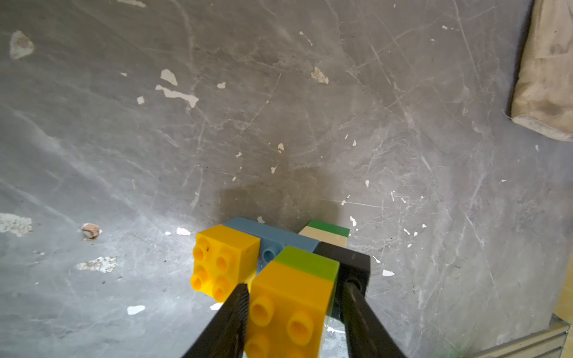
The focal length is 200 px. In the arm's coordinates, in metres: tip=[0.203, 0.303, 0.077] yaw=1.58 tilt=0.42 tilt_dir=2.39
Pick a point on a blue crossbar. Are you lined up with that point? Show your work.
Blue crossbar: pixel (273, 238)
Where the gripper would land: (295, 293)
Offset right in the image ≈ -0.005 m
Offset up in the image ≈ 0.013 m
Image right, in the arm's axes = (cos(yaw), sin(yaw)) = (cos(1.58), sin(1.58)) = (-0.009, 1.000)
Image up, in the arm's axes = (-sin(yaw), cos(yaw)) = (-1.000, -0.009)
Move = offset right × image right + offset up × image up = -0.005 × (-0.009, 1.000) + 0.013 × (-1.000, -0.009) = (-0.013, -0.005) m
New position = tip + move = (0.203, 0.303) + (-0.013, -0.005) = (0.190, 0.298) m
Distance to move = √((-0.013)² + (-0.005)²) = 0.014 m
Lined up (within 0.02 m)? 0.014 < 0.02, so yes
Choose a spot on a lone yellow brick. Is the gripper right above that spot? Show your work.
Lone yellow brick: pixel (225, 257)
Where the gripper would land: (295, 293)
Offset right in the image ≈ -0.032 m
Offset up in the image ≈ 0.009 m
Image right, in the arm's axes = (cos(yaw), sin(yaw)) = (cos(1.58), sin(1.58)) = (-0.009, 1.000)
Image up, in the arm's axes = (-sin(yaw), cos(yaw)) = (-1.000, -0.009)
Move = offset right × image right + offset up × image up = -0.032 × (-0.009, 1.000) + 0.009 × (-1.000, -0.009) = (-0.009, -0.032) m
New position = tip + move = (0.203, 0.303) + (-0.009, -0.032) = (0.194, 0.271) m
Distance to move = √((-0.009)² + (-0.032)²) = 0.033 m
Lined up (within 0.02 m)? 0.033 ≥ 0.02, so no
